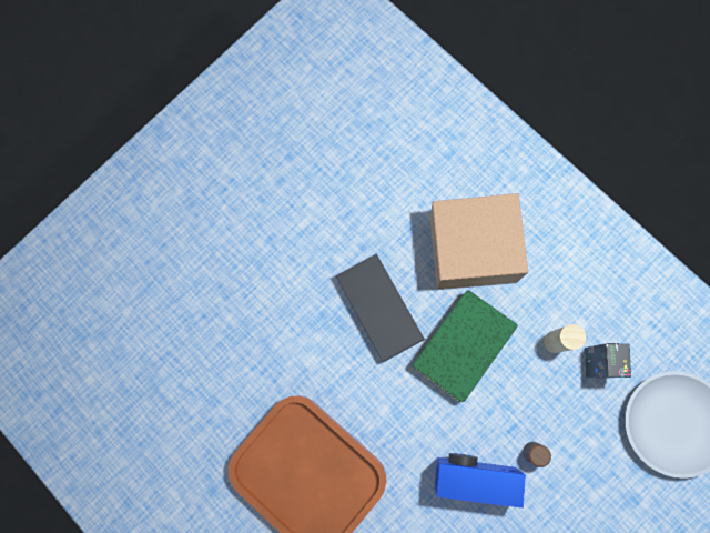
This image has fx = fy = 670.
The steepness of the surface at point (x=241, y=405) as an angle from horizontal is 0°.
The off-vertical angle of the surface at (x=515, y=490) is 90°.
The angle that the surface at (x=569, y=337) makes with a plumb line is 90°.
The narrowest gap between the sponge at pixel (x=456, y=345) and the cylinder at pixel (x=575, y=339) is 29 millimeters.
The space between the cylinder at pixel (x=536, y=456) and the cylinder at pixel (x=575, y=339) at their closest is 83 millimeters.
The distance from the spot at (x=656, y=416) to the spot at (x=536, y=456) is 122 millimeters.
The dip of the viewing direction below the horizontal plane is 79°.
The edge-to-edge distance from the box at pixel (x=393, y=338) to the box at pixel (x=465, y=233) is 34 millimeters.
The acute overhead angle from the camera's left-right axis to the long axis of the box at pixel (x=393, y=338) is 62°.
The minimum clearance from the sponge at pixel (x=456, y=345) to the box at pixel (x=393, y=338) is 5 millimeters.
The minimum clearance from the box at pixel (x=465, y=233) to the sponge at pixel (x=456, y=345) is 5 millimeters.
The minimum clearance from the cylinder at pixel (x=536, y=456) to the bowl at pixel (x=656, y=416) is 71 millimeters.
